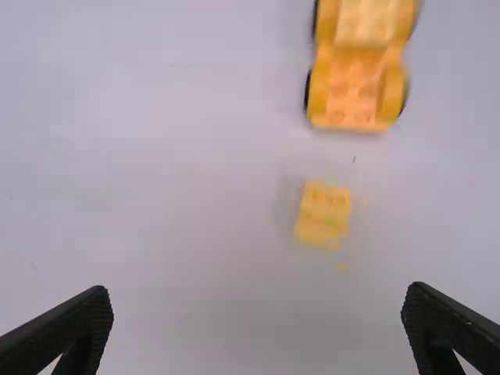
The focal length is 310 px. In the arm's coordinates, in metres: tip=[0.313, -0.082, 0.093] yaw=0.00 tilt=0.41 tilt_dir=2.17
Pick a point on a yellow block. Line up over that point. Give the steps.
Yellow block: at (322, 215)
Spot straight below the gripper: (299, 218)
Gap right in the picture ≈ 0.016 m
Gap up in the picture ≈ 0.003 m
Picture right, in the arm's axes = (cos(yaw), sin(yaw)) = (cos(0.00), sin(0.00)) = (1.000, 0.000)
Picture up, in the arm's axes = (-sin(yaw), cos(yaw)) = (0.000, 1.000)
Move = gap right × picture right + gap up × picture up = 0.016 × (1.000, 0.000) + 0.003 × (0.000, 1.000) = (0.016, 0.003) m
New position = tip + move = (0.313, -0.082) + (0.016, 0.003) = (0.329, -0.079) m
Length of the move = √(0.016² + 0.003²) = 0.016 m
Lined up already (within 0.02 m)? 0.016 < 0.02, so yes
